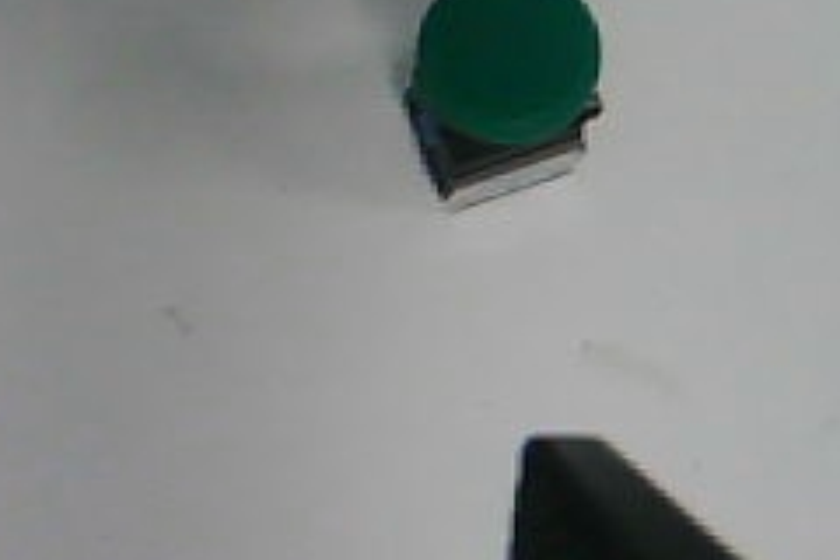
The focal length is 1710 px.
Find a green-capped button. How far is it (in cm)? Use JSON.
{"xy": [505, 40], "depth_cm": 36.2}
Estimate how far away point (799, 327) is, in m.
0.413
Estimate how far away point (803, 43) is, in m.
0.431
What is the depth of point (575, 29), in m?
0.361
